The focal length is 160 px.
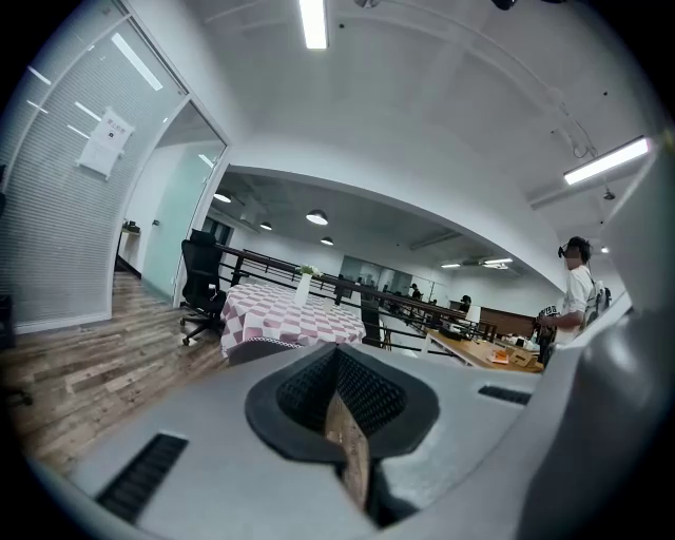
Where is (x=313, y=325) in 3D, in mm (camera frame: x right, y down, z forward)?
(-118, 315, 810)

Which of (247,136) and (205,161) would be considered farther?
(247,136)

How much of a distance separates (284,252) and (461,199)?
5.569 m

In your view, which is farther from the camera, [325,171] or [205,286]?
[325,171]

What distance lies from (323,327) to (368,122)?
2.708 meters

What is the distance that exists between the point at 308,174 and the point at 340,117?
3.762 ft

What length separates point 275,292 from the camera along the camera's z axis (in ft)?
4.120

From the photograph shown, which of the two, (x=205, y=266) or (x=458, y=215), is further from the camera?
(x=458, y=215)

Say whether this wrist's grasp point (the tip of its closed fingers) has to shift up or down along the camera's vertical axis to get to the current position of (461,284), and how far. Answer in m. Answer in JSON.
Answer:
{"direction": "down", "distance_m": 0.664}

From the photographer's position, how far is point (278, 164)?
1.828 m

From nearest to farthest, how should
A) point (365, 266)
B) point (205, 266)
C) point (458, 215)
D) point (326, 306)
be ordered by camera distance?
point (326, 306)
point (205, 266)
point (458, 215)
point (365, 266)

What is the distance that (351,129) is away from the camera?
185.5 cm

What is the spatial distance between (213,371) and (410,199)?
268.6 centimetres

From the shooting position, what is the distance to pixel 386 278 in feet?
19.516

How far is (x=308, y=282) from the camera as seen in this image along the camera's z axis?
3.813ft

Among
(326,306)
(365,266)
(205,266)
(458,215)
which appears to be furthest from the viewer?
(365,266)

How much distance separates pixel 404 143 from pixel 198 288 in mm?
3021

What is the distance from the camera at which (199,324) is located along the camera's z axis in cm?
144.5

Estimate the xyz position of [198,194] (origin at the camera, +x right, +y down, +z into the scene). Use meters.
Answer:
(-1.783, -0.932, 1.587)

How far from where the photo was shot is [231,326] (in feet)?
2.342

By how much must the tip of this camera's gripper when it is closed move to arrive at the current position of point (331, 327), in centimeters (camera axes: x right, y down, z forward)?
(-3.3, 29.3, 75.2)

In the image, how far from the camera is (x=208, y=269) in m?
1.530

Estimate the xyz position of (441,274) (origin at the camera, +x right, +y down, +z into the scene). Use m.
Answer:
(4.167, 0.343, 5.642)

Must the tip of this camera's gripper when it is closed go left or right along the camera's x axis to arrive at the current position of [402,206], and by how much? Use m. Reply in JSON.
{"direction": "right", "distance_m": 0.849}

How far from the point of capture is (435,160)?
1.825 meters

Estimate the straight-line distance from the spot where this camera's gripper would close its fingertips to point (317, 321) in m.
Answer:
0.841

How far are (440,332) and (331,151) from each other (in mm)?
2545
